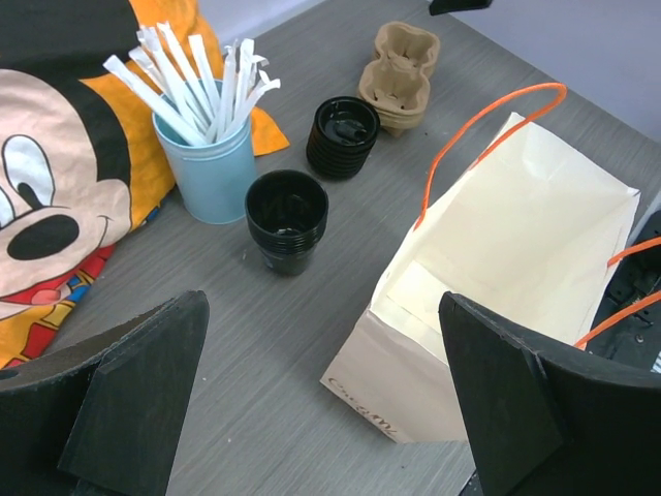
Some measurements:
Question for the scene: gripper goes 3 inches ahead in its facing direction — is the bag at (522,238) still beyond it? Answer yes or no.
Yes
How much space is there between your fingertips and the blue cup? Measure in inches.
~14.1 inches
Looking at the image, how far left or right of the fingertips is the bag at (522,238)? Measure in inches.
Right: 7.5 inches
